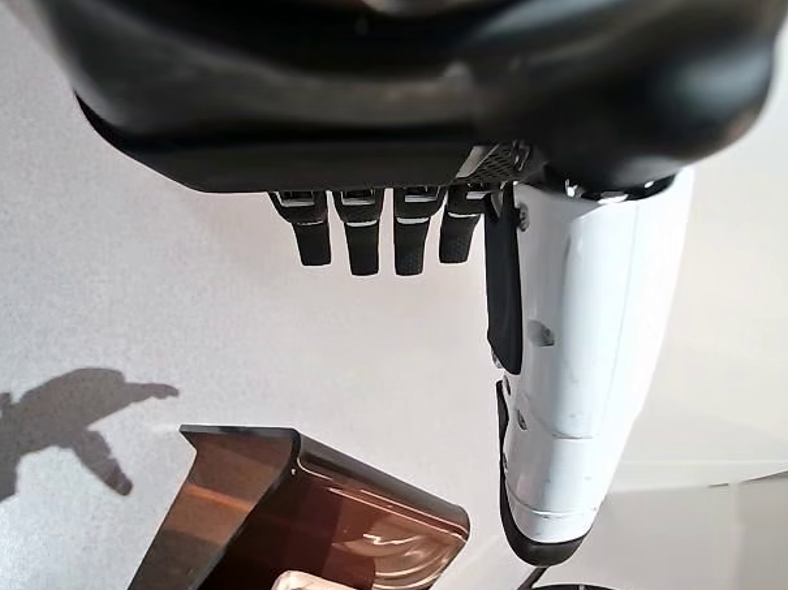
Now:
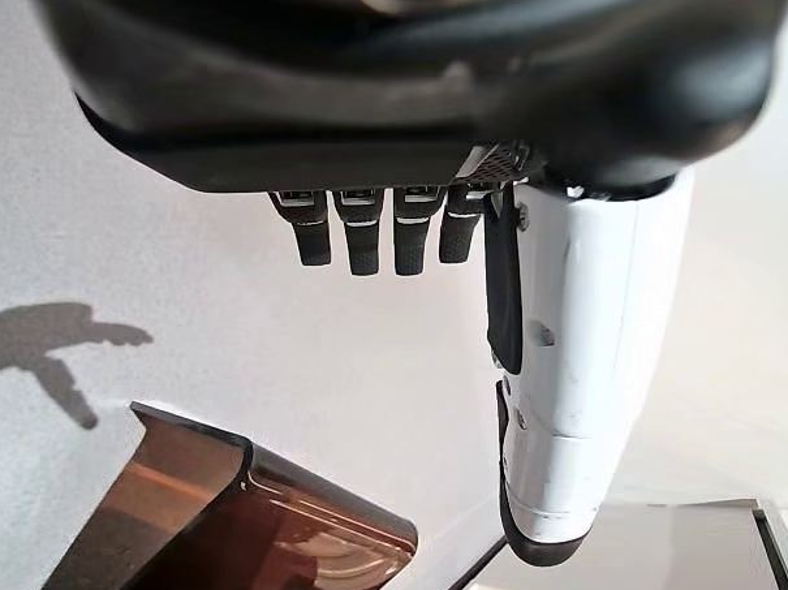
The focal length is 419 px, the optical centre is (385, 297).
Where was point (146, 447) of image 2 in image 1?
[198, 468]
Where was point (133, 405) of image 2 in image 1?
[182, 428]
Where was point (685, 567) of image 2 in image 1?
[757, 542]
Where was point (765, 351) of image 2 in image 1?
out of view
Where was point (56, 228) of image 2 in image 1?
[97, 272]
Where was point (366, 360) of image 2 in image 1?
[397, 368]
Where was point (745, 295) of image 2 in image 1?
[770, 254]
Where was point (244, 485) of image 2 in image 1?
[294, 471]
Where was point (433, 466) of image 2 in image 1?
[478, 469]
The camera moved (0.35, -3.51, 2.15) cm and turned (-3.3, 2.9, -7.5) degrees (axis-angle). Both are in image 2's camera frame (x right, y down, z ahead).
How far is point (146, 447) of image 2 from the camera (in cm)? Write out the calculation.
In image 1: (198, 468)
Lens distortion: small
Corrected for the turn = (198, 468) rotated by (3.3, -2.9, 7.5) degrees = (157, 417)
Shift in y = 417 - 447 = -30 px
Pixels from centre = 417 - 297 = 120 px
Depth = (focal length * move down - pixels from centre * move ahead) / shift = (419 * (-3.51) - 120 * 2.15) / (-30) = (-1470.69 - 258) / (-30) = -1728.69 / (-30) = 57.6 cm
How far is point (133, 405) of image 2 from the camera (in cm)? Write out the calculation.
In image 1: (182, 428)
Lens distortion: small
Corrected for the turn = (182, 428) rotated by (3.3, -2.9, 7.5) degrees = (144, 376)
Shift in y = 376 - 405 = -29 px
Pixels from centre = 376 - 297 = 79 px
Depth = (focal length * move down - pixels from centre * move ahead) / shift = (419 * (-3.51) - 79 * 2.15) / (-29) = (-1470.69 - 169.85) / (-29) = -1640.54 / (-29) = 56.6 cm
